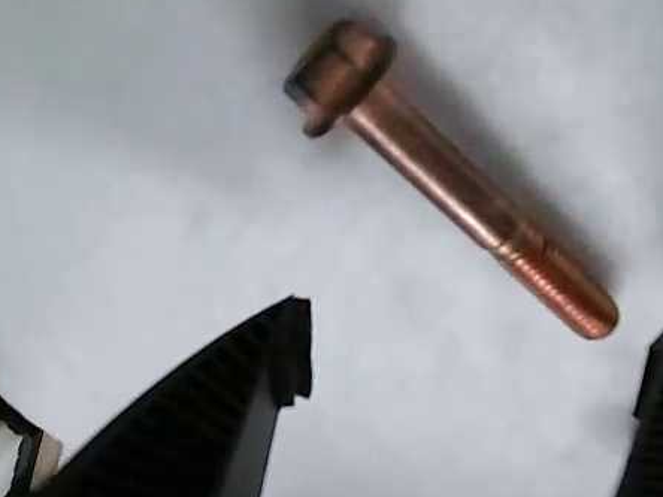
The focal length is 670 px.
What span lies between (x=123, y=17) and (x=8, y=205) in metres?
0.066

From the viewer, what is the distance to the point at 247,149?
0.469ft

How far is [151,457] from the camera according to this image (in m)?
0.093

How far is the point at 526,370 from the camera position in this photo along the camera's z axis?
155mm

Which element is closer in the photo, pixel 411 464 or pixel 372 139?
pixel 372 139

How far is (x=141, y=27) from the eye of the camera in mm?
133

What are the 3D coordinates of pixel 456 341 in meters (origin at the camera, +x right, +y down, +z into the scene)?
(0.029, 0.021, 0.156)

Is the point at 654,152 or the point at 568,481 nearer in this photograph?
the point at 654,152

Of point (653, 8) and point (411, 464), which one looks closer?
point (653, 8)

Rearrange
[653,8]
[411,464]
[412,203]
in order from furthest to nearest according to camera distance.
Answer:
[411,464] > [412,203] > [653,8]

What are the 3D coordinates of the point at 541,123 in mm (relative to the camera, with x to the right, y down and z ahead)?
(38, -23, 122)

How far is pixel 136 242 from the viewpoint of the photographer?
0.167 m

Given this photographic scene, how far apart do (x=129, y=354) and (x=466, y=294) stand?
10.0 centimetres

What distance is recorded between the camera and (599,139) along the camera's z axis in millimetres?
120

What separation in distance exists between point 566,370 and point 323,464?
3.15 inches

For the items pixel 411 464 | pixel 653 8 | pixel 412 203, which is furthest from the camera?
pixel 411 464

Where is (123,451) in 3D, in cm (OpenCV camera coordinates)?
(-2.8, 2.8, 9.4)

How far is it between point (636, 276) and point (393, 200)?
0.165 ft

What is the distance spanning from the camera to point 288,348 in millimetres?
121

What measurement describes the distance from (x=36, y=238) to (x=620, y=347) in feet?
0.469

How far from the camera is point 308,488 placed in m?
0.206

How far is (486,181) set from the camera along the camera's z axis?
12.7 cm
